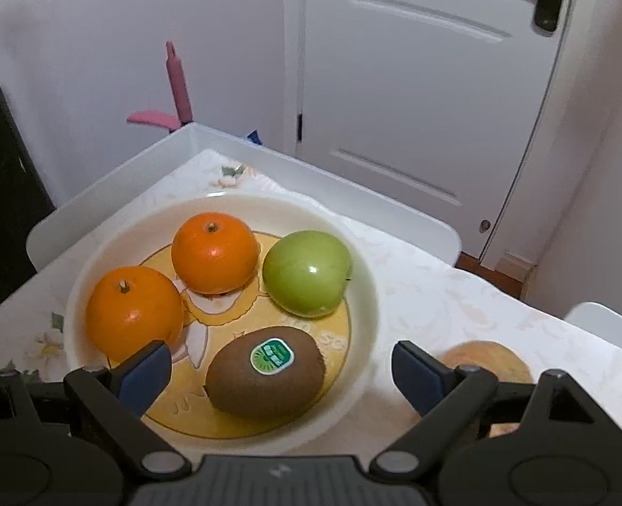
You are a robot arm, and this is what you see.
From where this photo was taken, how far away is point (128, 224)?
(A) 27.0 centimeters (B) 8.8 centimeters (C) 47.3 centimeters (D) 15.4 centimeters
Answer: A
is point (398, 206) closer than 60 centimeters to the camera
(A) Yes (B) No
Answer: A
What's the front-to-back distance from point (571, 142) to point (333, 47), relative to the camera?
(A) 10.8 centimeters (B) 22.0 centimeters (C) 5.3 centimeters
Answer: B
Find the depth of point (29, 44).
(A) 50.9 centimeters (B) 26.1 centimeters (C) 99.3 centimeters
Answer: A
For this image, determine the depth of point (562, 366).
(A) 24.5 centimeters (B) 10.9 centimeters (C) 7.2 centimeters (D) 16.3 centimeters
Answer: A
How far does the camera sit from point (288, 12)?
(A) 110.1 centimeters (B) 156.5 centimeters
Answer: A
